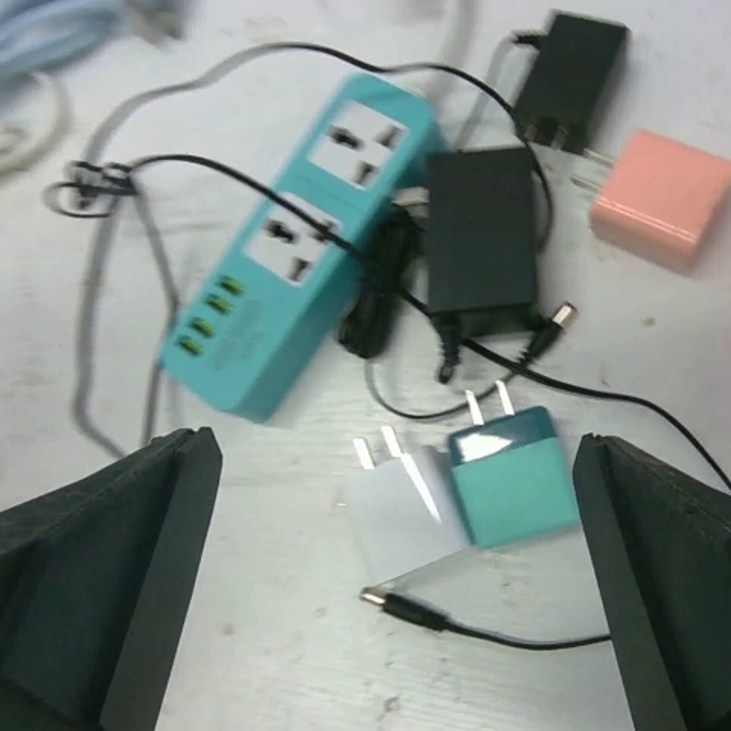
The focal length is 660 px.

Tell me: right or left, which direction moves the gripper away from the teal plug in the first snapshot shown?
left
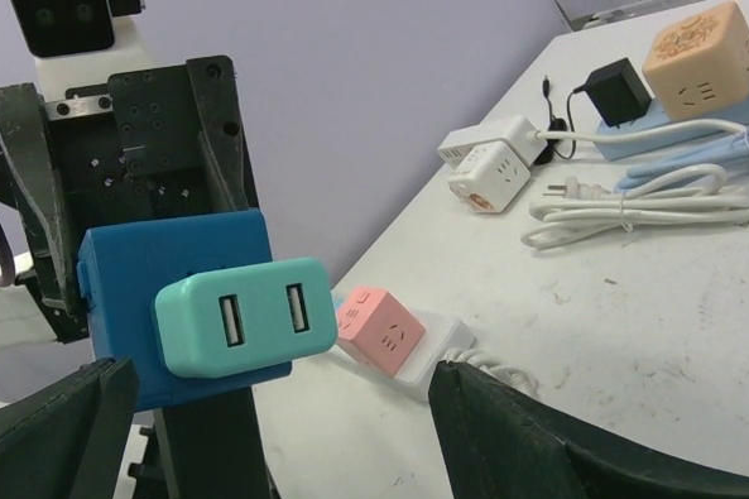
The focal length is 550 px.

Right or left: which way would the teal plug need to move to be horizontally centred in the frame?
right
